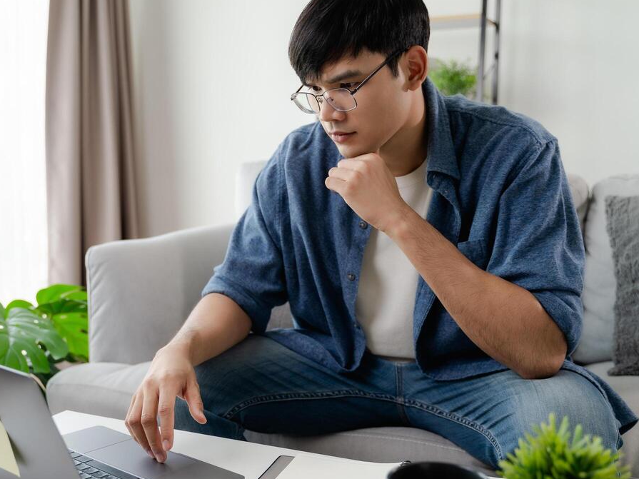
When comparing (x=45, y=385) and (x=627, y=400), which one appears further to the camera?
(x=45, y=385)

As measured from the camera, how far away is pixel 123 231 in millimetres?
3244

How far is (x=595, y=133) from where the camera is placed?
2692 millimetres

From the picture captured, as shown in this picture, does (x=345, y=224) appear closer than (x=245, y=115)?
Yes

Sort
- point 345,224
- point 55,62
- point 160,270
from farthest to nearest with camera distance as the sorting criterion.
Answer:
point 55,62
point 160,270
point 345,224

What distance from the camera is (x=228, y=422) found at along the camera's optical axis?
1334mm

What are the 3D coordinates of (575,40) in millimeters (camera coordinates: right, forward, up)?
(841, 2682, 656)

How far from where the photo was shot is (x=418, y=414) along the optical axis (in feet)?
4.24

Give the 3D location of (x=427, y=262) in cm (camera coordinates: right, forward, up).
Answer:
(16, 115, -3)

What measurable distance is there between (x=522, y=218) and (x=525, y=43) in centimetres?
167

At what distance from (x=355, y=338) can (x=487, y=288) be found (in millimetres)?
297

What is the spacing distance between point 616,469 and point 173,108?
2.96 metres

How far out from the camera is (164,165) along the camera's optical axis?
11.0ft

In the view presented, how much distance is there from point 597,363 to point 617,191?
410mm

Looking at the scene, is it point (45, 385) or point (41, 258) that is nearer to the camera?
point (45, 385)

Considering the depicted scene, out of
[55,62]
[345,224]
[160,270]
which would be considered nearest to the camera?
[345,224]

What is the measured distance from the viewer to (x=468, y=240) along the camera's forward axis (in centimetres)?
130

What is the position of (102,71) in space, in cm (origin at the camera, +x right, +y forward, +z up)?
(-85, 303, 66)

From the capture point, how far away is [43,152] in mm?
2943

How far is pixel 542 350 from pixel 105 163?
2.28 meters

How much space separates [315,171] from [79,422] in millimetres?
620

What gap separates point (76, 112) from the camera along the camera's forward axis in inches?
114

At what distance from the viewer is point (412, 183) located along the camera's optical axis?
1393 millimetres
